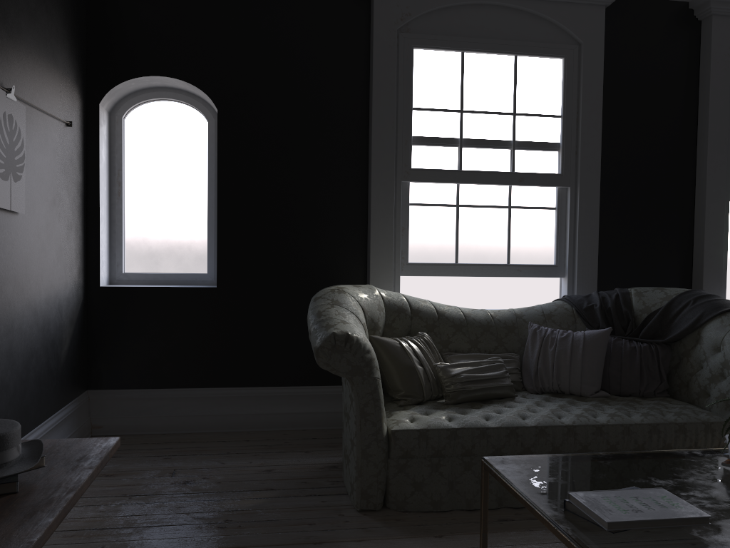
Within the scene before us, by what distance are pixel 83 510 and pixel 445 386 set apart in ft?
6.81

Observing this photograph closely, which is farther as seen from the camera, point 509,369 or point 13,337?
point 509,369

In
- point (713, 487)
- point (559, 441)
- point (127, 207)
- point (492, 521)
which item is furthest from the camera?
point (127, 207)

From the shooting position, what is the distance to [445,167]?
4864 mm

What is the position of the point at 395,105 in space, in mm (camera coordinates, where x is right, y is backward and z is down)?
(227, -4728, -1350)

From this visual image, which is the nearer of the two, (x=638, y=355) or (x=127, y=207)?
(x=638, y=355)

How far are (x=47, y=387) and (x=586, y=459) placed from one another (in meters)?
3.05

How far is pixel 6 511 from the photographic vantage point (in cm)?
144

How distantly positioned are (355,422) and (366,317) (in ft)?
2.67

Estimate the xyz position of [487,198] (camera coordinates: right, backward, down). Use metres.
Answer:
(0.96, -4.98, -0.70)

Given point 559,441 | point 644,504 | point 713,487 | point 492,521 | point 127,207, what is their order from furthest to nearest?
point 127,207
point 559,441
point 492,521
point 713,487
point 644,504

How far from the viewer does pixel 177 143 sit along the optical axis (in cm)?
495

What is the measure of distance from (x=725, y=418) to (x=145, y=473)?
3.41 m

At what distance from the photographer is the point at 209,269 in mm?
4991

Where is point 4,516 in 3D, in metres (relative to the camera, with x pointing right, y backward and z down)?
(-0.81, -1.41, 0.51)

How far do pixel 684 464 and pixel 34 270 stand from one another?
3.34 m

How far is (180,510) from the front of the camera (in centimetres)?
325

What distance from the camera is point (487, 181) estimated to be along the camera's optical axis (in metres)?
4.89

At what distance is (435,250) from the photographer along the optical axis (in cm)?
494

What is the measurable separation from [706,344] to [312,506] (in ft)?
8.44

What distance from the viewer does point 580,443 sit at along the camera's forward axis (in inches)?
135

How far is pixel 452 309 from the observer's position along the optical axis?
4.42m

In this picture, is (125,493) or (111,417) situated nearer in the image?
(125,493)
